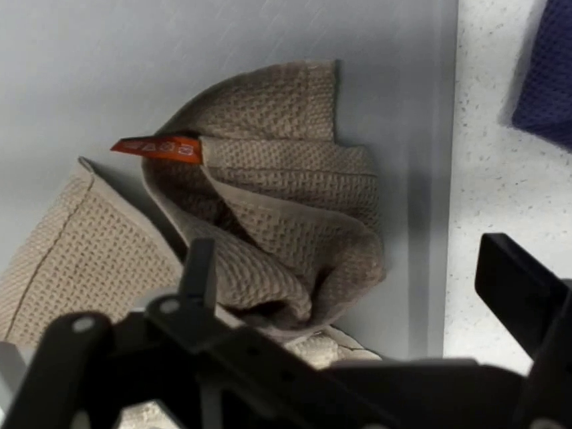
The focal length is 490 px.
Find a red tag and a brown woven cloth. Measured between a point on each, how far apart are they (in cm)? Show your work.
Red tag: pixel (174, 148), depth ~ 23.5 cm
Brown woven cloth: pixel (278, 196), depth ~ 24.7 cm
Gap in the image plane ~ 5.6 cm
Depth gap = 24.7 - 23.5 = 1.2 cm
Straight-line distance = sqrt(gap in the image plane**2 + depth gap**2) = sqrt(5.6**2 + 1.2**2) = 5.7 cm
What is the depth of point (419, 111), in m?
0.274
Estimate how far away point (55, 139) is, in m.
0.260
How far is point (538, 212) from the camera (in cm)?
33.1
